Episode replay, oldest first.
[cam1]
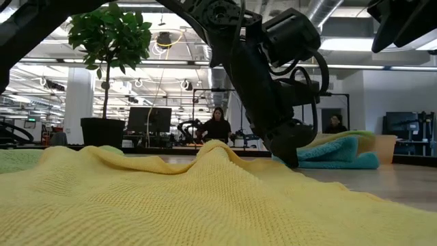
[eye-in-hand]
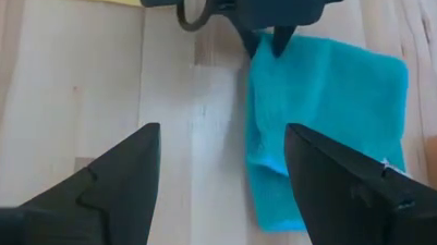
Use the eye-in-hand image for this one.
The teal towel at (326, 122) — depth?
294 millimeters
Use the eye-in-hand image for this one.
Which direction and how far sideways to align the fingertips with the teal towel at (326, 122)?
Right by 103 millimeters
